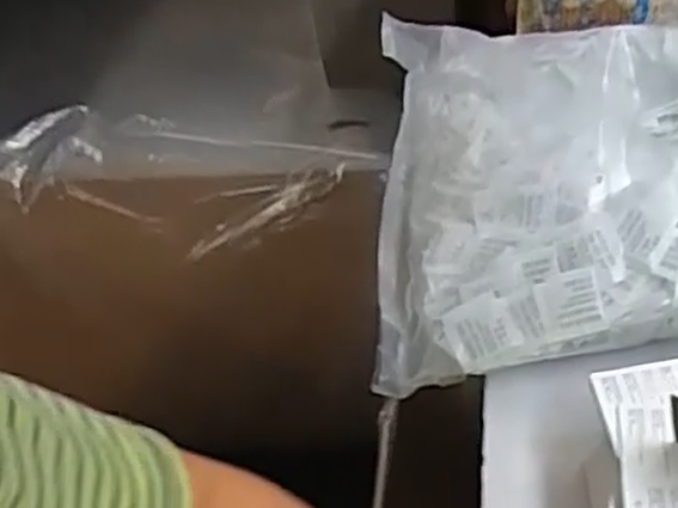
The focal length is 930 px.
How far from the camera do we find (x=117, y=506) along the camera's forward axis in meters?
0.327

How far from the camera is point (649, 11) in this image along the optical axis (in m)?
0.950

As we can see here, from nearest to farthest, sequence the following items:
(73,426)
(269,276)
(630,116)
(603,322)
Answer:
(73,426) < (603,322) < (630,116) < (269,276)

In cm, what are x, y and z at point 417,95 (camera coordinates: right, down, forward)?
(6.8, -13.2, 77.4)

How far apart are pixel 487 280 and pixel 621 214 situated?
96mm

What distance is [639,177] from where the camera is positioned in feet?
1.954

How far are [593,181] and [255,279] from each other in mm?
719

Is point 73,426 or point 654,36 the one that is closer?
point 73,426

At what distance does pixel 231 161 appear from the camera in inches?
42.41

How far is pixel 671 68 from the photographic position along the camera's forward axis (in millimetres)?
738

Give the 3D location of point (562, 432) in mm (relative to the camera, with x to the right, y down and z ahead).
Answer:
(137, 108, 549)

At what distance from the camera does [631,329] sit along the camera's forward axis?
0.555 meters

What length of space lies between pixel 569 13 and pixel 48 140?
0.608 meters

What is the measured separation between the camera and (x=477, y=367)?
22.66 inches

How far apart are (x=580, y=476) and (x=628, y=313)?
0.103m

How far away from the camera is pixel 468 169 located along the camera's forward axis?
0.651m

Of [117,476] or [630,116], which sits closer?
[117,476]

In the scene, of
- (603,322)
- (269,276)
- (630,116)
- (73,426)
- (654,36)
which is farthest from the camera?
(269,276)

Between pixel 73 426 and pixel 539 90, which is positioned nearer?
pixel 73 426

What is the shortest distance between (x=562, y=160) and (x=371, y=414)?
799 mm

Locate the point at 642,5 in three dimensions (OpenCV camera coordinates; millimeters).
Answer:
(318, -260, 950)

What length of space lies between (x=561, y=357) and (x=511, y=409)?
4.6 cm

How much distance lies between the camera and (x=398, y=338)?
607mm
